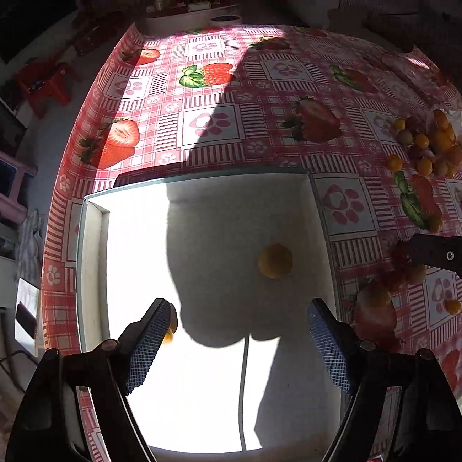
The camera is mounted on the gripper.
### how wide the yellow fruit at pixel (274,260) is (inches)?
Approximately 1.1 inches.

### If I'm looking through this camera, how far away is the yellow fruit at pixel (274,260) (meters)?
Approximately 0.164 meters.

